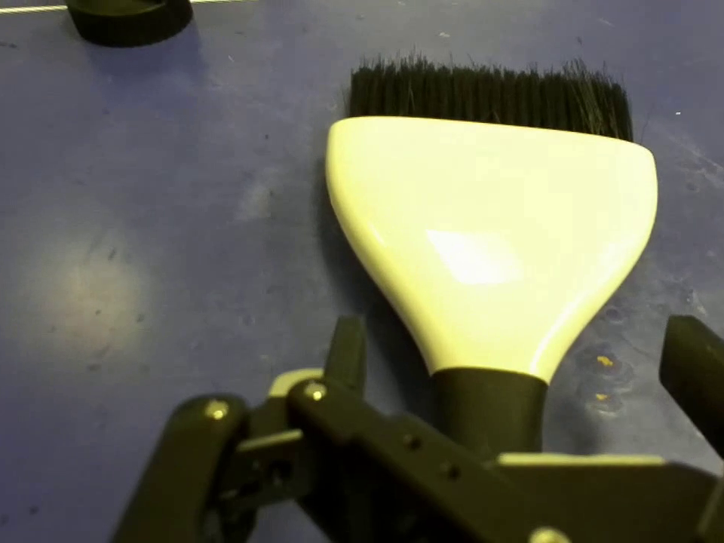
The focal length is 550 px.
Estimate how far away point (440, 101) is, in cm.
27.5
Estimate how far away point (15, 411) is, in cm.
18.6
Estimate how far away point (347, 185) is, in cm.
21.7
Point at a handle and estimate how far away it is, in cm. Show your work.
Pixel: (489, 398)
Opposite edges: (438, 408), (541, 419)
Span in the image = √((541 − 438)² + (419 − 408)²) = 104 px
True span ≈ 3.1 cm
Depth = focal length × true span ÷ span in the image = 550 × 3.1 ÷ 104 = 16.4 cm
